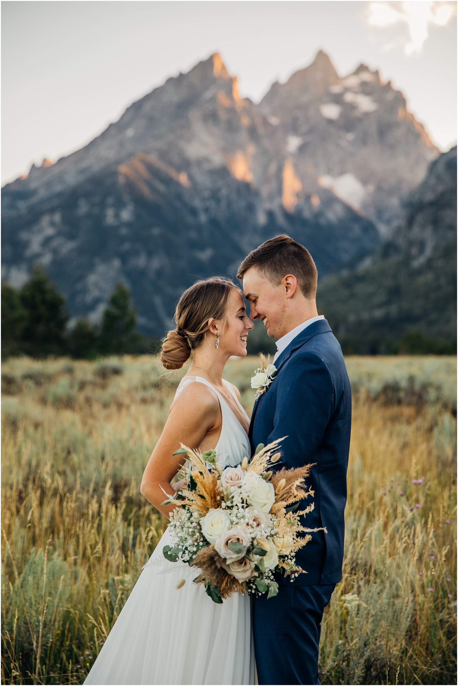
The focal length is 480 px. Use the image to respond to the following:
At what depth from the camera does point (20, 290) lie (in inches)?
1191

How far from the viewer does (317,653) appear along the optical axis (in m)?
2.22

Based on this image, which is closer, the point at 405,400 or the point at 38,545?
the point at 38,545

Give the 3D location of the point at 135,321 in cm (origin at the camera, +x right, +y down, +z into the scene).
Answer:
(-705, -165, 3612)

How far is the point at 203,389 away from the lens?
8.43 ft

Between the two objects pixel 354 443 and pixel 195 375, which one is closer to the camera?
pixel 195 375

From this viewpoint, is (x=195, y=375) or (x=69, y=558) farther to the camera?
(x=69, y=558)

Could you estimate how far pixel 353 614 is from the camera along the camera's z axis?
3105 mm

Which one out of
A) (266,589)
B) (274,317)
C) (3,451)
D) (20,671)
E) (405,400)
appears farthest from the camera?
(405,400)

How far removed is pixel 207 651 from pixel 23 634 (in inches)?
66.4

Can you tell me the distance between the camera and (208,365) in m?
2.84

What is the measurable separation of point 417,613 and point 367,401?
6766mm

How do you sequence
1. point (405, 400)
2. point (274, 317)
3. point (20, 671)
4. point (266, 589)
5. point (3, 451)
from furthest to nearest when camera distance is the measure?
point (405, 400) > point (3, 451) > point (20, 671) > point (274, 317) > point (266, 589)

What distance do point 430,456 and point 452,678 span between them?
345 centimetres

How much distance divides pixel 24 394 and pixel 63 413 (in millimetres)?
2741

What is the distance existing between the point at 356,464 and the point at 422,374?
731cm

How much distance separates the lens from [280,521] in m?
1.90

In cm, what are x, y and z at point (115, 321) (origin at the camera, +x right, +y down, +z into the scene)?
(-830, -156, 3509)

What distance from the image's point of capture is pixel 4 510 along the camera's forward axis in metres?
4.54

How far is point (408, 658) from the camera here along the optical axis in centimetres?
323

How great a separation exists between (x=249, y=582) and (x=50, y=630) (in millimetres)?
2055

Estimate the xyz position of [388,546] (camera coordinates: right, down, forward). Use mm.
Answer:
(1208, 1545, 3625)

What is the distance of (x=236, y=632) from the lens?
88.0 inches
